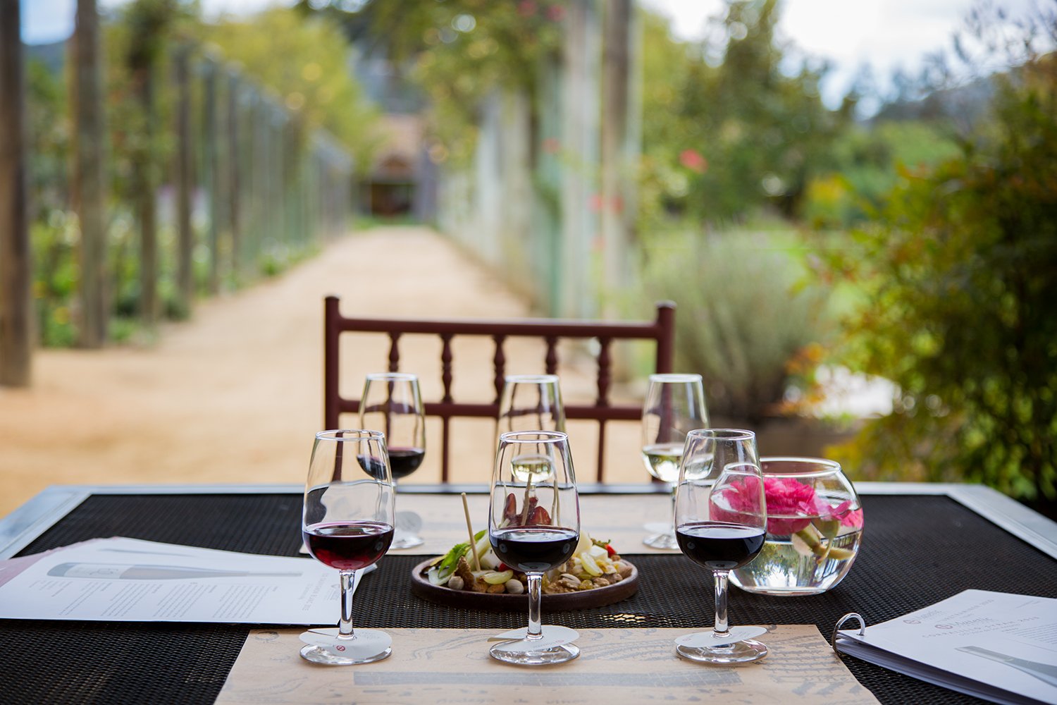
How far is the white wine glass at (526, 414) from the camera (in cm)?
136.6
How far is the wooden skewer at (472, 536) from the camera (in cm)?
120.9
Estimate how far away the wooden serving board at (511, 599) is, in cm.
115.4
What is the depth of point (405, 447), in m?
1.45
